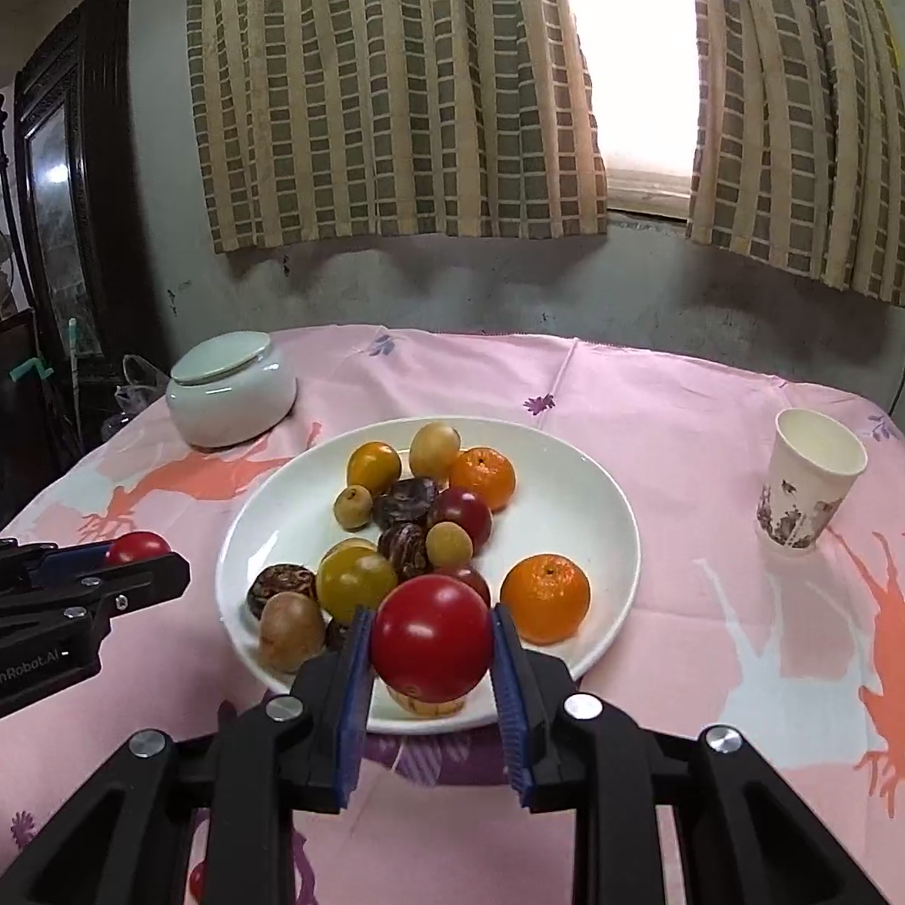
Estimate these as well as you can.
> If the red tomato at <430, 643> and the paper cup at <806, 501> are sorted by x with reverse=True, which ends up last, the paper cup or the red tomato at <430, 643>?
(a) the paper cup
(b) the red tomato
(b) the red tomato
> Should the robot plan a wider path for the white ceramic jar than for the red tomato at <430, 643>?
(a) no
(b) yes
(b) yes
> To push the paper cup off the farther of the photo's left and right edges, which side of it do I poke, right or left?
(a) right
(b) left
(a) right
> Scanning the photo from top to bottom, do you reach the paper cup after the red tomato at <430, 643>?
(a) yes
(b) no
(b) no
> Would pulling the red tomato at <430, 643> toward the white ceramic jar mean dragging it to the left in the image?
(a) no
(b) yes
(b) yes
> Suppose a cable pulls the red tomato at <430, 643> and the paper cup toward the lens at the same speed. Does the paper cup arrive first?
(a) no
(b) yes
(a) no
